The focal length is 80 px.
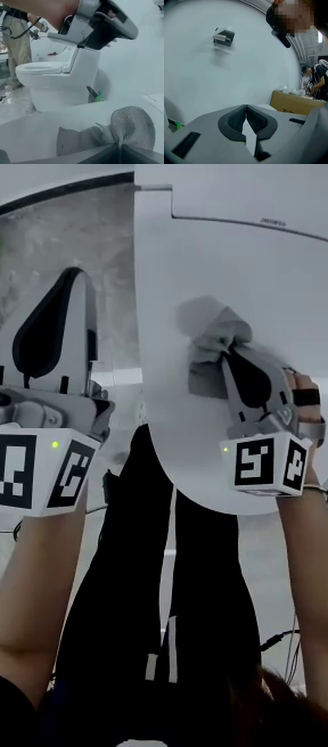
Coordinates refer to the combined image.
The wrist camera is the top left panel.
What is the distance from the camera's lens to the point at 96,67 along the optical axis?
0.746 metres

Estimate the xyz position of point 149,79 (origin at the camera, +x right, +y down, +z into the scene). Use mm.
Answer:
(425, -36, 440)

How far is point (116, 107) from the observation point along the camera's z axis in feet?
0.603

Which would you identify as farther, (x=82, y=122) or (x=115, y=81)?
(x=115, y=81)

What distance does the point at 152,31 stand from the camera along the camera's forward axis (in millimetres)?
432

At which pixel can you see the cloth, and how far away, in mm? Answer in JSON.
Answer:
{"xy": [132, 124], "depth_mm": 91}

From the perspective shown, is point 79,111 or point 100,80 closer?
point 79,111

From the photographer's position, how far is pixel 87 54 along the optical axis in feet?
2.279

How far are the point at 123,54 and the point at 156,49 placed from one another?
32.2 cm

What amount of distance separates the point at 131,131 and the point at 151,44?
618 millimetres

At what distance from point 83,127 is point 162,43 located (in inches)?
24.11

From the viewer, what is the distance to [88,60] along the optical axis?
712 millimetres

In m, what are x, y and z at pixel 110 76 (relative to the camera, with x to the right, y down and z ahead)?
(0.293, -0.062, 0.899)

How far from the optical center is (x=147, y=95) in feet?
0.823

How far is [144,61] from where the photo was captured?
0.490 metres

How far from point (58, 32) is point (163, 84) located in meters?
0.537

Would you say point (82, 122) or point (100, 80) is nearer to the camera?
point (82, 122)

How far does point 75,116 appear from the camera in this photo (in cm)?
15.9
